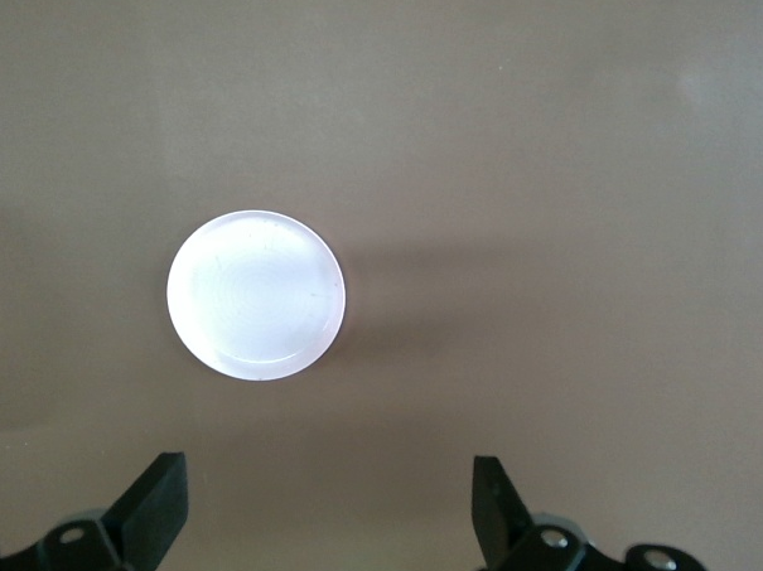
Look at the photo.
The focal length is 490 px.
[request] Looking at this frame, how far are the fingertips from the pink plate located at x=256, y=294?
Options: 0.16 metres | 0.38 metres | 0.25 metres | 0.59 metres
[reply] 0.38 metres
